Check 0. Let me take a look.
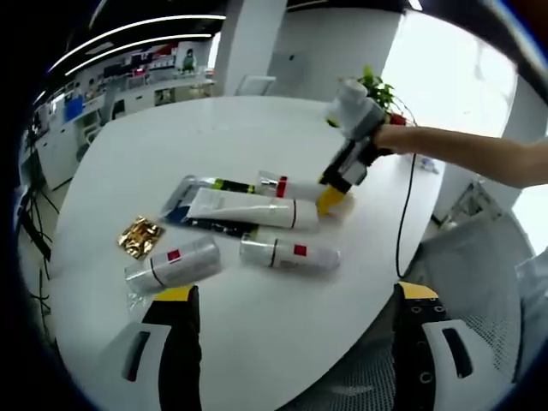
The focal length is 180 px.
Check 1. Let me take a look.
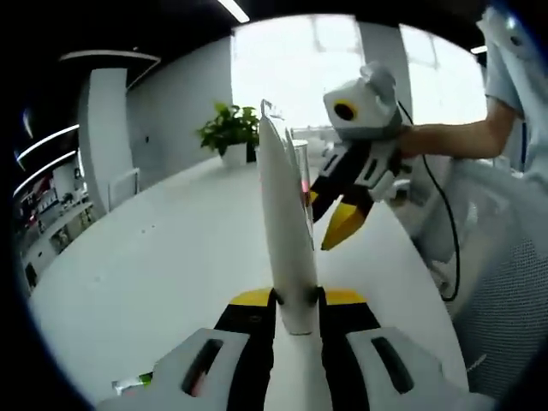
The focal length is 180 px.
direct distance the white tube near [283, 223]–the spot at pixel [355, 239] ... 23.1cm
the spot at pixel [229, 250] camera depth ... 28.7cm
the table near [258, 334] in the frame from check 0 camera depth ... 15.2cm
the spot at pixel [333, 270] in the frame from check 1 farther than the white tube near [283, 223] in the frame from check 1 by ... 14.3cm
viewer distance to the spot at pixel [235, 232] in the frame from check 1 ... 33.9cm
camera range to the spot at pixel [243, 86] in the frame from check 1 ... 195.8cm
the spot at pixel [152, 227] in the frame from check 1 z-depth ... 38.5cm
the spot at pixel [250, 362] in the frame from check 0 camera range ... 12.7cm
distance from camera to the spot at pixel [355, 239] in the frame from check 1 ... 28.6cm
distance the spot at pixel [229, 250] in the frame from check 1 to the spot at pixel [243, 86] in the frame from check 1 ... 245.0cm
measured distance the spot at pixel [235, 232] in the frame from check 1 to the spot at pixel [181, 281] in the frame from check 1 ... 14.7cm
